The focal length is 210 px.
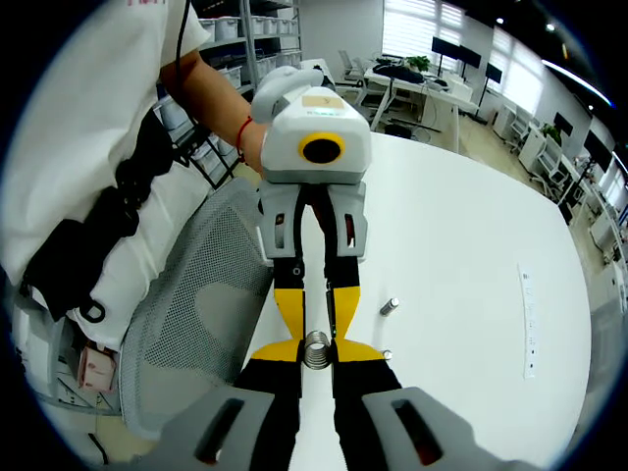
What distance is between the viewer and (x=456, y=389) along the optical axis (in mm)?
228

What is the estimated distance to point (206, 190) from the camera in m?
0.283

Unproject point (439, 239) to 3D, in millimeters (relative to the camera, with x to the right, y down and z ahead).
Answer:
(265, -8, 398)

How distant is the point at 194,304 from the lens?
0.272 metres

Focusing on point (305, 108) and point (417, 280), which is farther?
point (417, 280)

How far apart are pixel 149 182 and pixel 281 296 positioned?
18.8cm

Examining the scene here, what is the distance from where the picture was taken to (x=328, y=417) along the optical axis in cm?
22.9

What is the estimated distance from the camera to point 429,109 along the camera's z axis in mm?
1988

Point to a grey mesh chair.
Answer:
[196, 324]

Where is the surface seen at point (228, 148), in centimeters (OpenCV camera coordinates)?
(-84.7, -89.4, 167.7)

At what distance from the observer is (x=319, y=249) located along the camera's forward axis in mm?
395

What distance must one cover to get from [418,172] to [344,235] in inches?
19.86

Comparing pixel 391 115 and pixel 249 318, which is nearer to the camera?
pixel 249 318

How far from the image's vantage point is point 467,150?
201.8cm

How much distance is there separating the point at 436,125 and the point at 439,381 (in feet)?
9.811

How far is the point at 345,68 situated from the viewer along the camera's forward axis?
8.213 feet

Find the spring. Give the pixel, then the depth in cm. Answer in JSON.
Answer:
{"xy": [316, 350], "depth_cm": 10.5}

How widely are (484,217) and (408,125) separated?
8.077 feet

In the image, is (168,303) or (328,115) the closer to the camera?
(328,115)
